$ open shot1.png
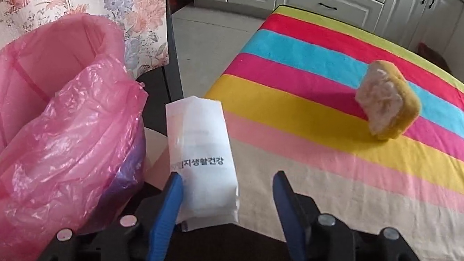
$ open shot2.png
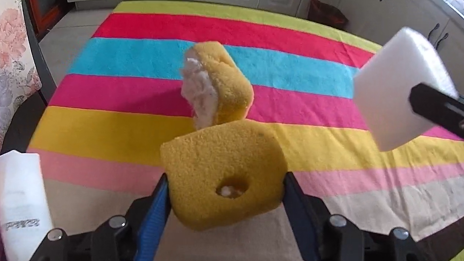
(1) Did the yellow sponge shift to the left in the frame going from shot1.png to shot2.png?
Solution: yes
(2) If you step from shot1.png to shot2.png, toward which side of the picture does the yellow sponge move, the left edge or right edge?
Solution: left edge
